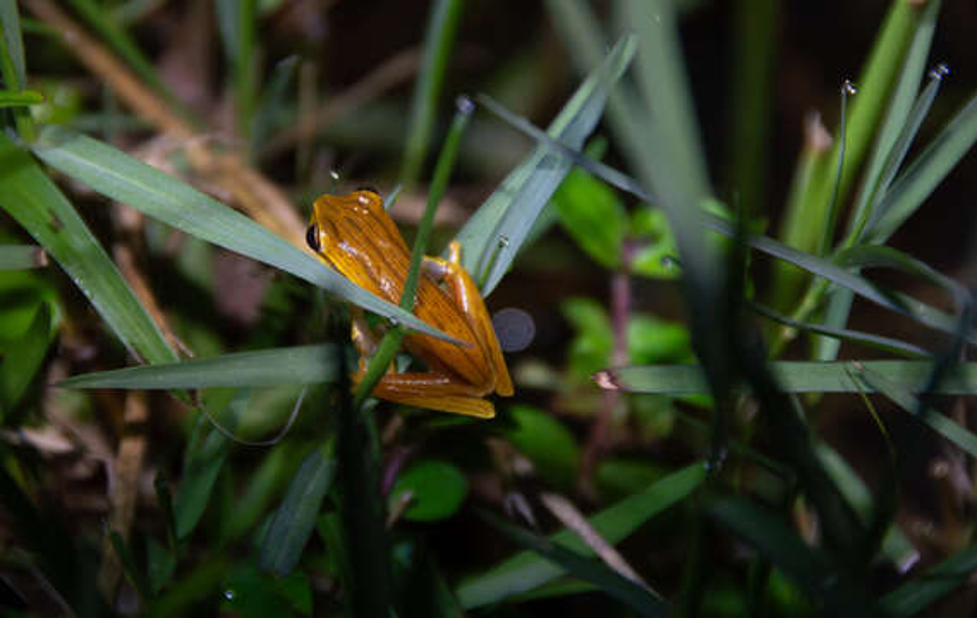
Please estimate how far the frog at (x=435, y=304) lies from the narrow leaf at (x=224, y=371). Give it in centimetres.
roughly 2.8 cm

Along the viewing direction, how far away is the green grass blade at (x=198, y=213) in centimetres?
roughly 8.6 cm

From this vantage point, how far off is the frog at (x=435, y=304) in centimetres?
roughly 10.4 cm

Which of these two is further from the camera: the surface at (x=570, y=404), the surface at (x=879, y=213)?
the surface at (x=570, y=404)

